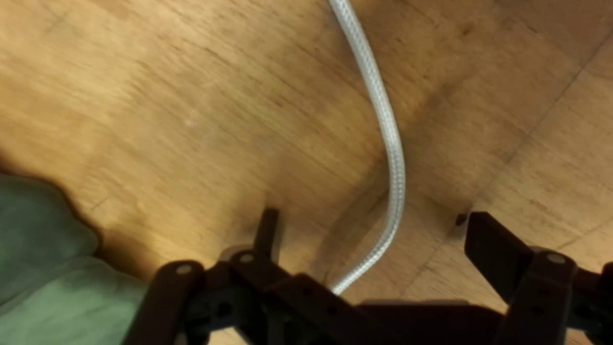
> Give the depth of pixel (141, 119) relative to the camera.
143 millimetres
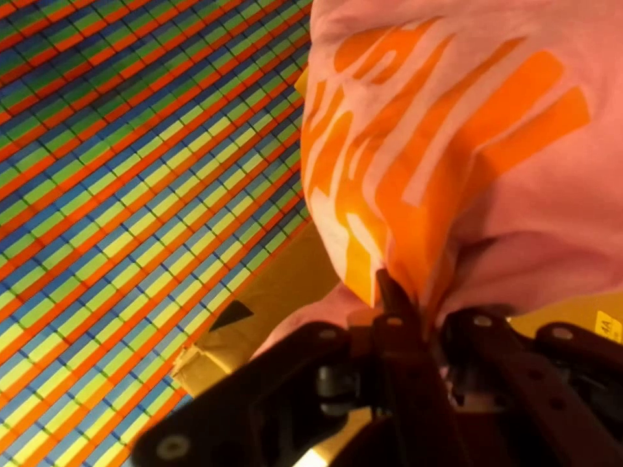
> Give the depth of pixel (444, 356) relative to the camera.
141 millimetres
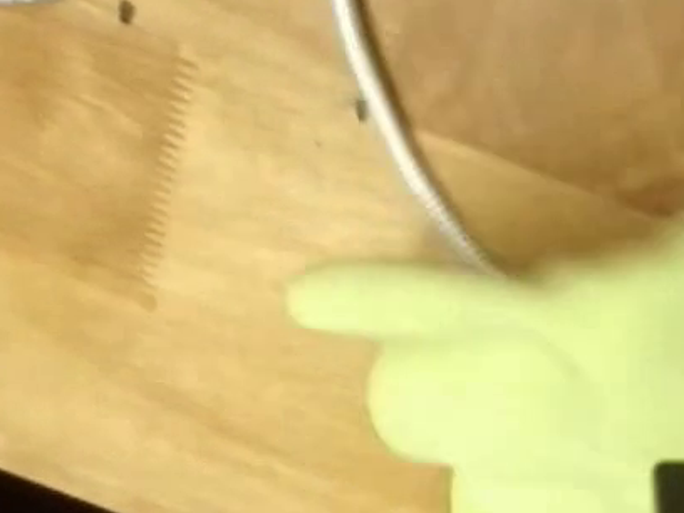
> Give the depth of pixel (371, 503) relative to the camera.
375 millimetres
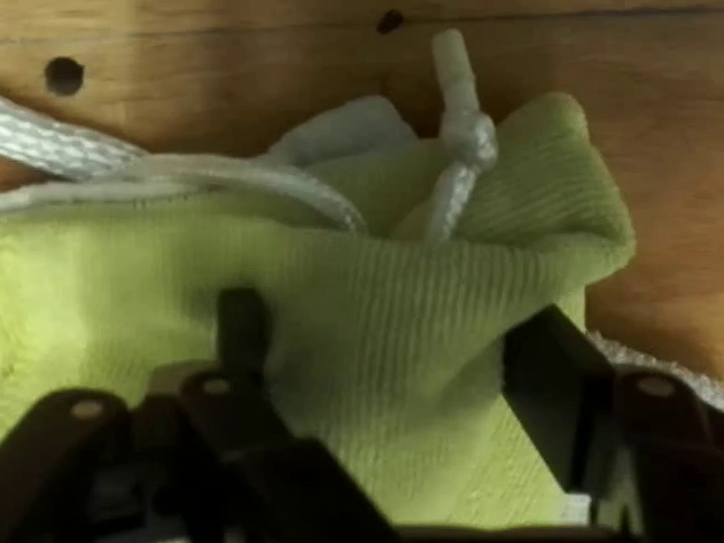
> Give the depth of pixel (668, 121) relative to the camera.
215 millimetres
